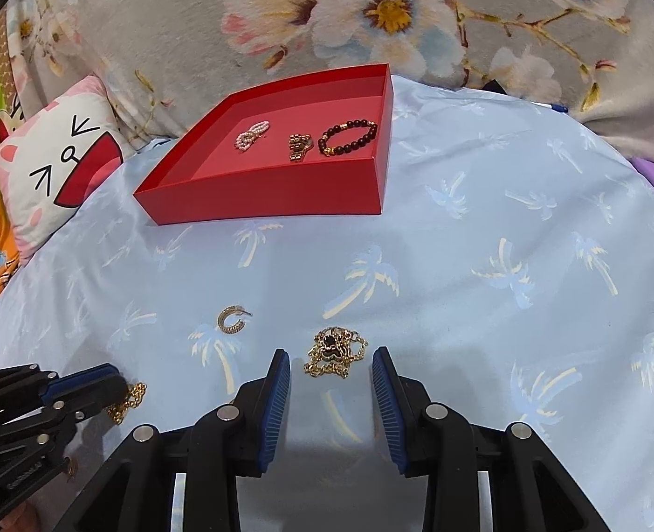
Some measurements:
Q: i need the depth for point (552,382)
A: In camera coordinates, point (552,382) has a depth of 10.0 centimeters.
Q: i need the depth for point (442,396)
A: In camera coordinates, point (442,396) has a depth of 11.2 centimeters.
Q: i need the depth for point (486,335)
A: In camera coordinates, point (486,335) has a depth of 12.7 centimeters.
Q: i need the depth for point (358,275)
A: In camera coordinates, point (358,275) has a depth of 17.3 centimeters.
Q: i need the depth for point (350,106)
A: In camera coordinates, point (350,106) has a depth of 33.5 centimeters.
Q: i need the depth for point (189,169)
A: In camera coordinates, point (189,169) has a depth of 31.8 centimeters.
